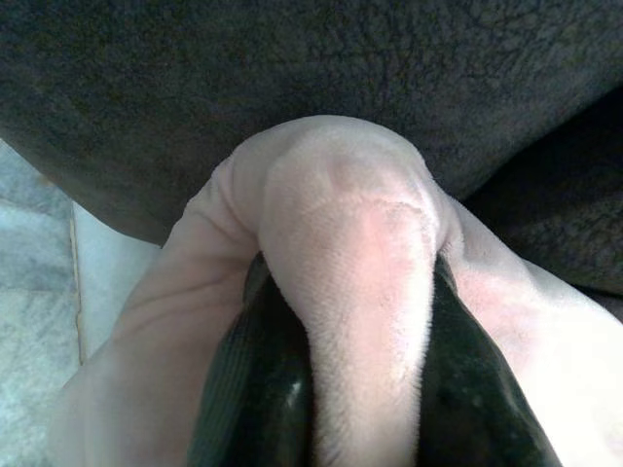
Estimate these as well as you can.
Q1. Give the depth of the point at (335, 67) relative to the camera. [metres] Just the number.
A1. 0.089

Q2. Depth to the point at (263, 45), please. [metres] Just the number.
A2. 0.087

Q3. Need to know if the point at (604, 318) is further from the camera than the point at (140, 20). True or false?
A3. True

Q4. How far is the point at (335, 67) to the point at (263, 45) (metres)? Just the number.
A4. 0.017

Q5. The point at (242, 237) is how far from the point at (16, 51) (metres)? Just the number.
A5. 0.076

Q6. distance camera the point at (16, 51)
[metres] Just the number.
A6. 0.101

Q7. Tell me how far it is between the point at (604, 318) and the point at (48, 46). [metres] Just the number.
A7. 0.172

